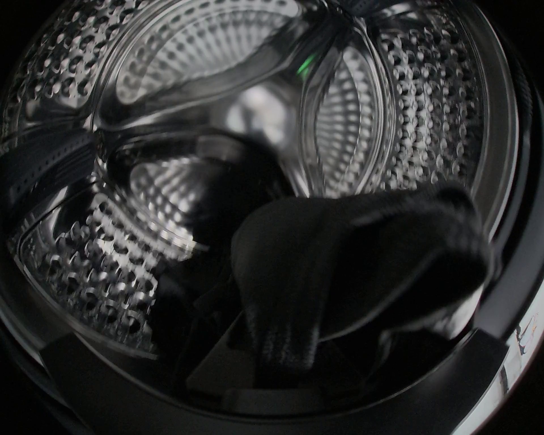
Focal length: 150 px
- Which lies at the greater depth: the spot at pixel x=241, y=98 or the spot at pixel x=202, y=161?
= spot at pixel x=202, y=161
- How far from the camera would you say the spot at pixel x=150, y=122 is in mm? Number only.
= 132
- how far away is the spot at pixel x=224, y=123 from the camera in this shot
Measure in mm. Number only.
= 151
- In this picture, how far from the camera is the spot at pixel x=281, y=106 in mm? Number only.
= 149
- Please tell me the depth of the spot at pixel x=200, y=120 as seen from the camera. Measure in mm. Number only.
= 143
